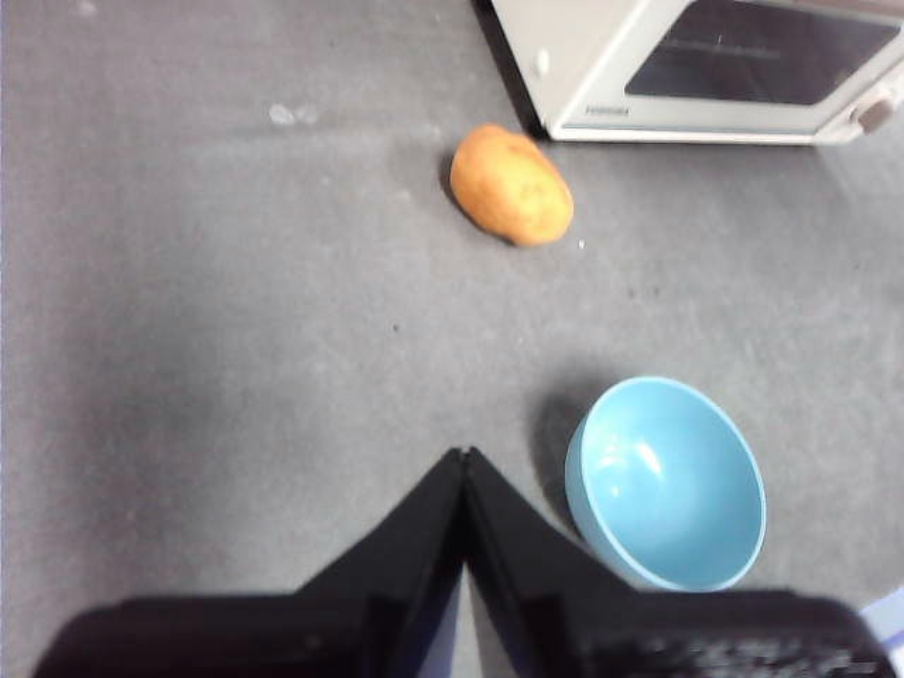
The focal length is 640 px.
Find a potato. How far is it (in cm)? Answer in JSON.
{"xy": [510, 189], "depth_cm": 42.1}
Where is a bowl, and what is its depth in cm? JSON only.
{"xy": [664, 483], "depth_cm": 40.8}
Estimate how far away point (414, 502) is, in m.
0.105
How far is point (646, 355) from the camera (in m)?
0.465
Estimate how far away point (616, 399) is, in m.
0.378
